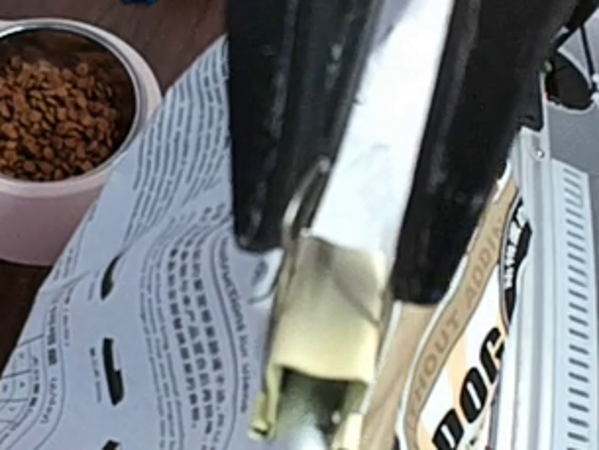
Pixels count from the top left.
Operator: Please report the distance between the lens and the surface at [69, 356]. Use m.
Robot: 0.18 m
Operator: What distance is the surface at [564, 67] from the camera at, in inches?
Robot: 24 in
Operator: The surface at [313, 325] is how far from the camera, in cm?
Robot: 7 cm
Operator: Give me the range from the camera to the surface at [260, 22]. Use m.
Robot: 0.06 m
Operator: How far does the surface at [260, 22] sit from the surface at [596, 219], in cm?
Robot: 52 cm
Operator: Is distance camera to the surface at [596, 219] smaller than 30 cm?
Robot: nope
